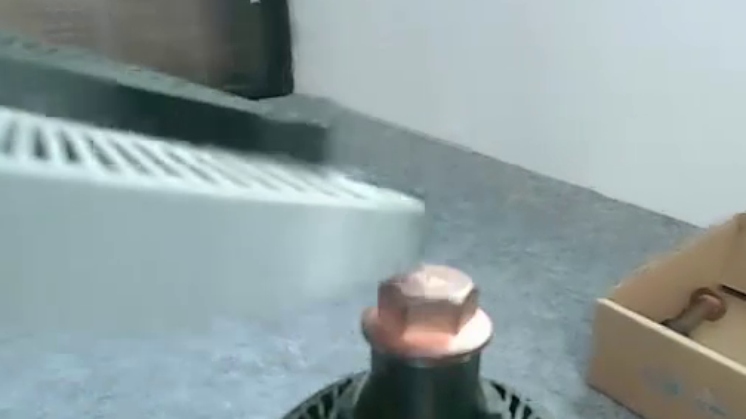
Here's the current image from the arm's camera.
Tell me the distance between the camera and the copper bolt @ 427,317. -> 4.1 in
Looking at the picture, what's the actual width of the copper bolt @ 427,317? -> 0.7 in
